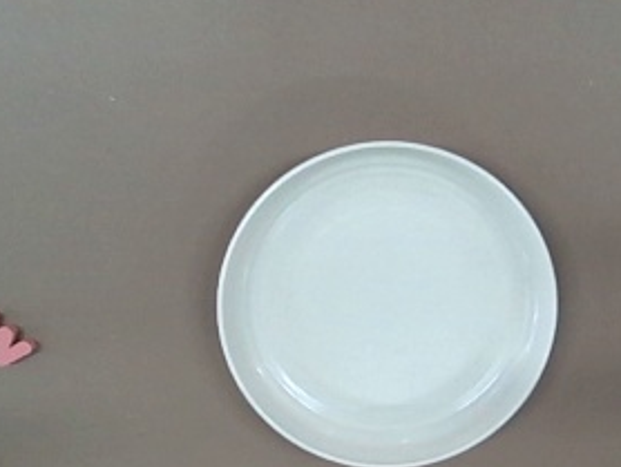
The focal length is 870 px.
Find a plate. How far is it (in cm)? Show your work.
Location: (385, 280)
Edges: (269, 423), (504, 188)
Size in the image = sqrt((504 - 269)**2 + (423 - 188)**2) = 332 px
True size ~ 19.8 cm
Distance from the camera = focal length * true size / size in the image = 870 * 19.8 / 332 = 51.9 cm
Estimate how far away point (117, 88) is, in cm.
48.6
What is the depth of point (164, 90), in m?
0.49
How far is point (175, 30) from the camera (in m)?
0.48
